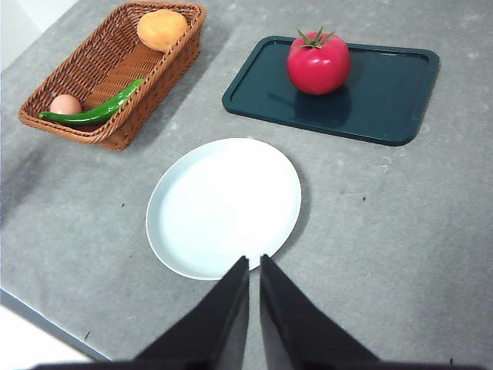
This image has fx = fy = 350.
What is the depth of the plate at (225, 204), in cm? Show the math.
Actual size ≈ 18.3 cm
Edge pixels: (146, 231), (300, 185)
Size in pixels = √((300 - 146)² + (231 - 185)²) = 161 px
Distance = focal length · actual size / size in pixels = 350 · 18.3 / 161 = 39.8 cm
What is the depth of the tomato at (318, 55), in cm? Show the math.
Actual size ≈ 7.9 cm
Edge pixels: (318, 31), (318, 94)
Size in pixels = 94 - 31 = 63 px
Distance = focal length · actual size / size in pixels = 350 · 7.9 / 63 = 43.9 cm
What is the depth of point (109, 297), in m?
0.385
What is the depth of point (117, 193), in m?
0.467
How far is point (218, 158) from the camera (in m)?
0.450
